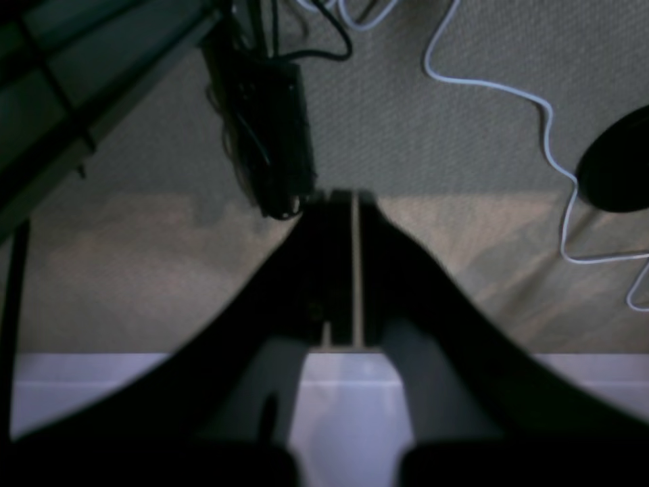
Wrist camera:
Need to know how much deeper point (x=226, y=191) is than point (x=504, y=96).
Approximately 12.7 centimetres
depth of point (x=205, y=273)
Approximately 81.8 centimetres
How far apart, point to point, are point (x=370, y=425) and point (x=205, y=97)?
Approximately 87.5 centimetres
Tell me the distance from the viewpoint to point (x=205, y=97).
Approximately 55.9 centimetres
What depth would a depth sensor at the camera report for point (x=370, y=425)?
Approximately 98.6 centimetres
Figure out whether point (x=167, y=137) or point (x=1, y=42) is nearer the camera.
Point (x=1, y=42)
Checking: how far is point (x=167, y=137) from point (x=504, y=96)?
Approximately 52.8 centimetres
What's the as-the-crow-flies distance from point (x=205, y=273) to point (x=1, y=42)?
Approximately 69.9 centimetres
